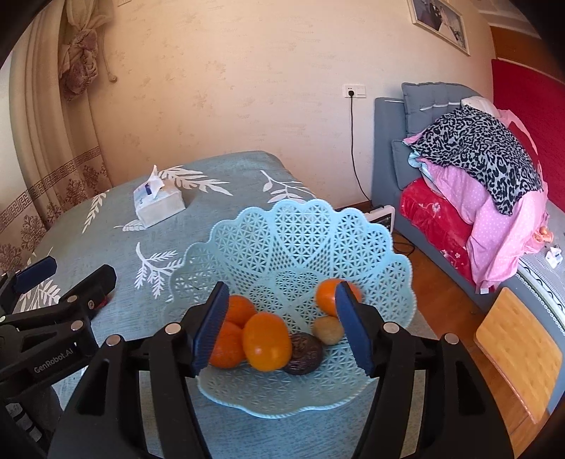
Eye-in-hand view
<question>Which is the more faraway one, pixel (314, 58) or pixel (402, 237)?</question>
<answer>It would be pixel (402, 237).</answer>
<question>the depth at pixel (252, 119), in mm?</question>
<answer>The depth is 1064 mm.</answer>
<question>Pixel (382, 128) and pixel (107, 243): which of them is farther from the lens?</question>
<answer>Pixel (382, 128) sits farther back.</answer>
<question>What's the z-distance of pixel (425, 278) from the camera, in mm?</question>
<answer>That's 1041 mm.</answer>
